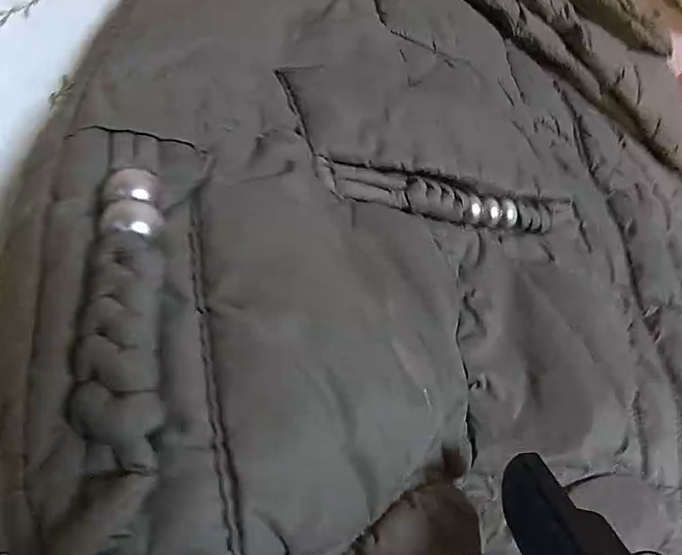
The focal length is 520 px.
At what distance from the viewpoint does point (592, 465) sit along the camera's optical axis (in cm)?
15.1

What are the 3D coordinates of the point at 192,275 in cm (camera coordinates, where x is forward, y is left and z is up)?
(10.3, 3.0, 0.1)

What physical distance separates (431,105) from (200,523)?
0.163 meters

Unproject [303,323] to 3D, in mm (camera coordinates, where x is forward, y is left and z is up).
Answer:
(109, 8, -10)

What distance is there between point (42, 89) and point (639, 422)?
241 mm

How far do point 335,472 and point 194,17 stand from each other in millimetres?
137

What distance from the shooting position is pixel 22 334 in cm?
8.4

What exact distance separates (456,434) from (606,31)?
1.223 feet

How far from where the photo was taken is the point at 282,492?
0.295 ft

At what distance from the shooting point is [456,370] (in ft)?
0.446

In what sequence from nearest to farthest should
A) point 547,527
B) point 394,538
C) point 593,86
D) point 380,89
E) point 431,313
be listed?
1. point 547,527
2. point 394,538
3. point 431,313
4. point 380,89
5. point 593,86

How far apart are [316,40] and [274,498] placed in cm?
15.0

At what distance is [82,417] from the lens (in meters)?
0.077

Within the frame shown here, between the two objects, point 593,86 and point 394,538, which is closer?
point 394,538

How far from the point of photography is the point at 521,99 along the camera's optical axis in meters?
0.249

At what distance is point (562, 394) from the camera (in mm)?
156

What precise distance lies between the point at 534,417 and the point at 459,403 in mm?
33

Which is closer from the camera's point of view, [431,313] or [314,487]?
[314,487]

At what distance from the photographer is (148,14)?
13.7 cm

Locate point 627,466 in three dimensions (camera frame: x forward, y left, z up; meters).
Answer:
(0.162, -0.108, -0.068)

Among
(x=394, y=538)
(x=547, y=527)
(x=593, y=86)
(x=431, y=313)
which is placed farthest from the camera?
(x=593, y=86)

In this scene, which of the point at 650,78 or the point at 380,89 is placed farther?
the point at 650,78

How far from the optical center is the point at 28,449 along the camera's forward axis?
7.4cm
